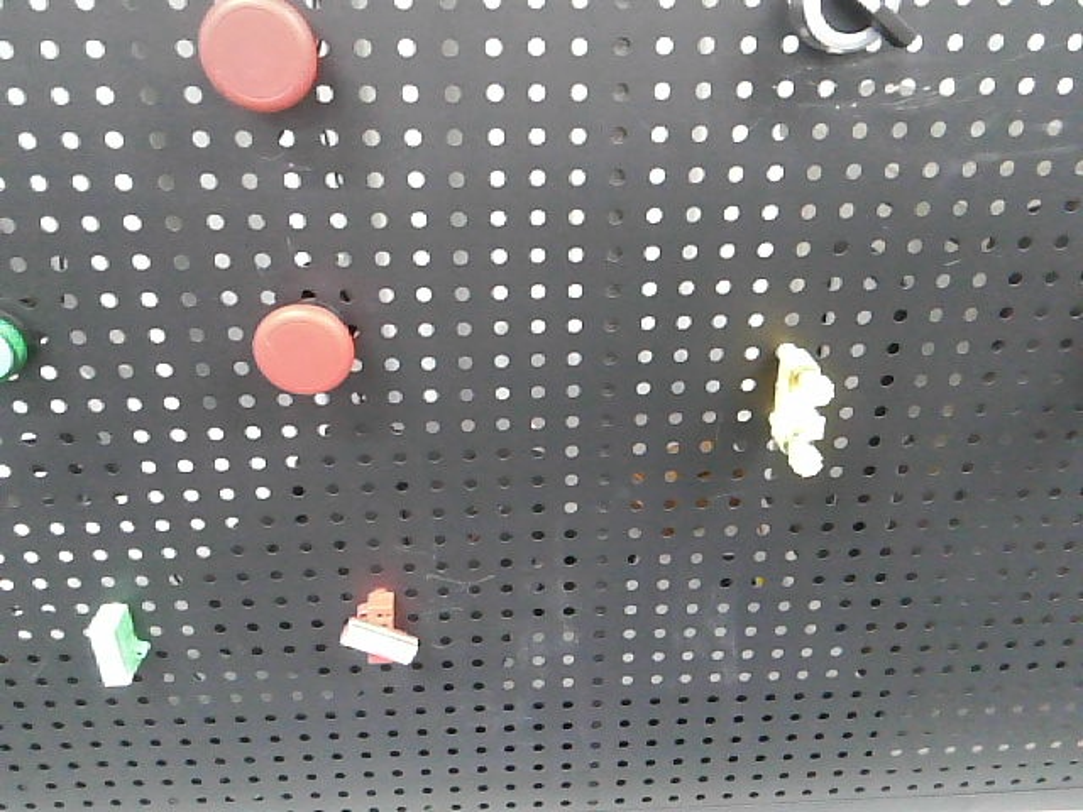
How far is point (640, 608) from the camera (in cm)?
42.7
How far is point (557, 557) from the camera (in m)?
0.411
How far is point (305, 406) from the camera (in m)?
0.365
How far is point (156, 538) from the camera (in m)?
0.392
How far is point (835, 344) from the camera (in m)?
0.371
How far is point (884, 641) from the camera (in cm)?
44.5
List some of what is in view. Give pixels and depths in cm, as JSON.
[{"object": "black perforated pegboard panel", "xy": [566, 249], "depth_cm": 34.2}, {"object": "green round button", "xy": [14, 342], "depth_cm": 33.2}]
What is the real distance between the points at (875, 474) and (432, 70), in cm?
27.4
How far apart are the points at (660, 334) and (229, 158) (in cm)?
18.8
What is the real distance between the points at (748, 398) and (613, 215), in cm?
10.6
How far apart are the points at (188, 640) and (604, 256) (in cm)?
28.3
